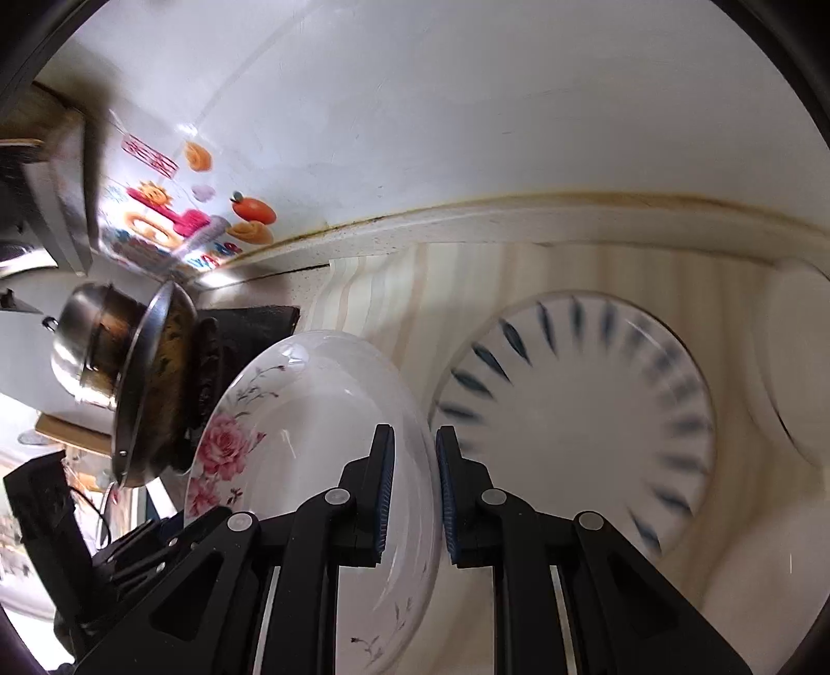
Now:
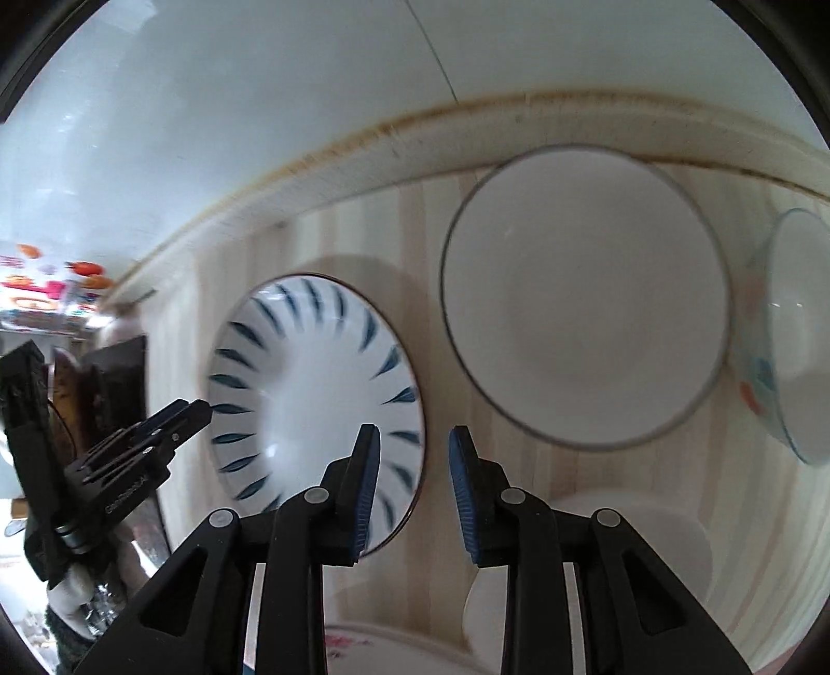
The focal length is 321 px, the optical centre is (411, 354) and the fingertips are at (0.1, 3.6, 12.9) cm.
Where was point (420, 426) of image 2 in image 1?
[708, 458]
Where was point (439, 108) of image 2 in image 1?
[724, 201]
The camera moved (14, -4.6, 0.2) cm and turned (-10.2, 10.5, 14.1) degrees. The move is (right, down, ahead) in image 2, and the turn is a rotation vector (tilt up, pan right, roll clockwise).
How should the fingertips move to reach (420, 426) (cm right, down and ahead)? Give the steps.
Match in image 1: (708, 458)
Lens distortion: too large to triangulate
Depth by eye: about 17.1 cm
Right of the camera = (x - centre x) * depth / focal length = (420 - 411) * 17.1 / 321 = 0.5 cm
Down from the camera = (y - centre y) * depth / focal length = (426 - 354) * 17.1 / 321 = 3.8 cm
Offset = (right, down, depth) - fingertips = (0.5, 3.8, 17.1) - (0.1, 3.6, 12.9) = (0.4, 0.2, 4.2) cm
Between the fingers? no
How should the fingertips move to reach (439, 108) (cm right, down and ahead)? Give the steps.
Match in image 1: (724, 201)
Lens distortion: too large to triangulate
Depth by eye: about 11.4 cm
Right of the camera: about 1.2 cm
Down from the camera: about -11.1 cm
Offset = (right, down, depth) - fingertips = (1.2, -11.1, 11.4) - (0.1, 3.6, 12.9) = (1.1, -14.7, -1.5) cm
Between the fingers? no
